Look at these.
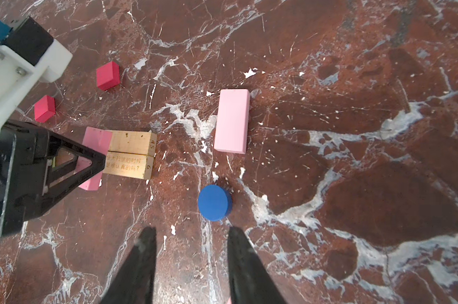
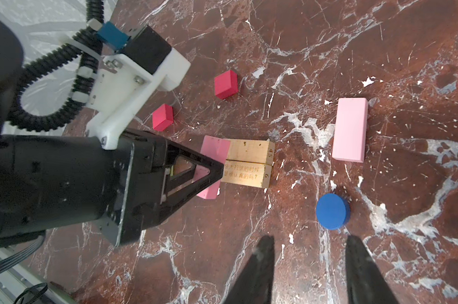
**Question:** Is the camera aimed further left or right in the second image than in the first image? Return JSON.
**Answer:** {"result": "left"}

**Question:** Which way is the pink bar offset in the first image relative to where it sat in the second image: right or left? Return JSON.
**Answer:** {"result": "left"}

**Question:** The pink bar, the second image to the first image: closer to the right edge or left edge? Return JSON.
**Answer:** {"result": "left edge"}

